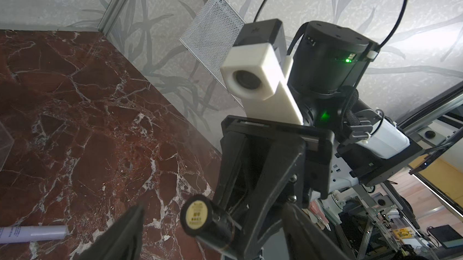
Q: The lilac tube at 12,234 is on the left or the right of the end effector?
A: Left.
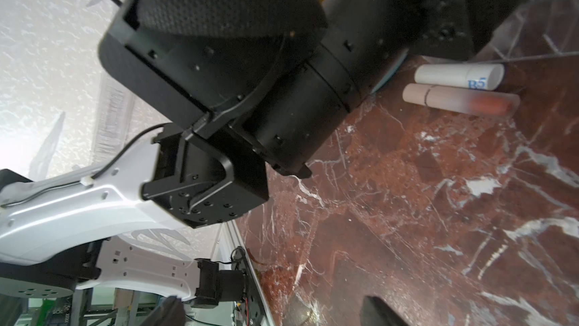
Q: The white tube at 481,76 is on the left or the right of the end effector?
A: Right.
